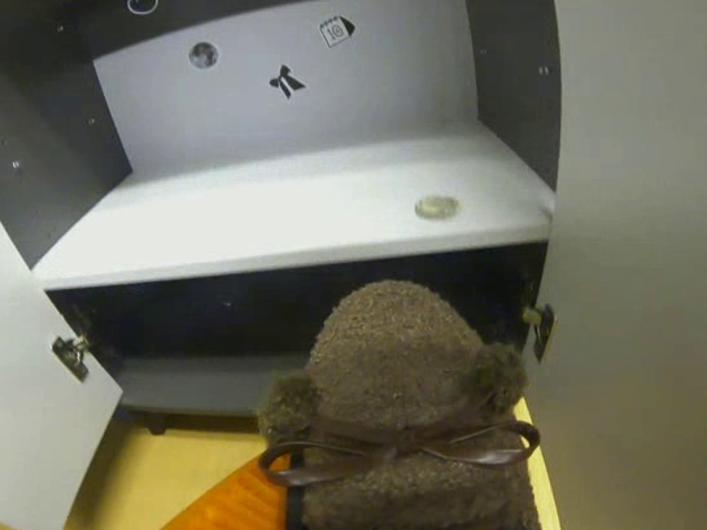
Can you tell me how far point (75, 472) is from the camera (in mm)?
304

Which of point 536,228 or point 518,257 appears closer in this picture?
point 536,228

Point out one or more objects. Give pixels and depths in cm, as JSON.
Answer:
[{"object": "brown fuzzy slipper", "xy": [395, 394], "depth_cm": 12.8}]

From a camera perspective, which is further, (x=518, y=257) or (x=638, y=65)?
(x=518, y=257)

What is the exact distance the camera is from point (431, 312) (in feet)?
0.549

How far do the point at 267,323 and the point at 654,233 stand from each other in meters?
0.444

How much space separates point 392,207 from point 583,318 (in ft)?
0.585

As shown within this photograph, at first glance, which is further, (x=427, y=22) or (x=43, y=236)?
(x=427, y=22)

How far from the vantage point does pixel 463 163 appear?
394 mm

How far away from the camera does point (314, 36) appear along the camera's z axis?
0.440m

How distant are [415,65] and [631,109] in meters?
0.369

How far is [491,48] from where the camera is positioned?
0.371m

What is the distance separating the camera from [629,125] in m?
0.161

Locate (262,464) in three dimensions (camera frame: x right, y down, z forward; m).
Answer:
(-0.025, 0.067, 0.108)

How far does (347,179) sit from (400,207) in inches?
3.41

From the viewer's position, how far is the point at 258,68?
0.464m

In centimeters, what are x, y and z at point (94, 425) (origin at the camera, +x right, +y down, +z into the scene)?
(-27.6, 20.1, 35.7)

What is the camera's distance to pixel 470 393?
127mm
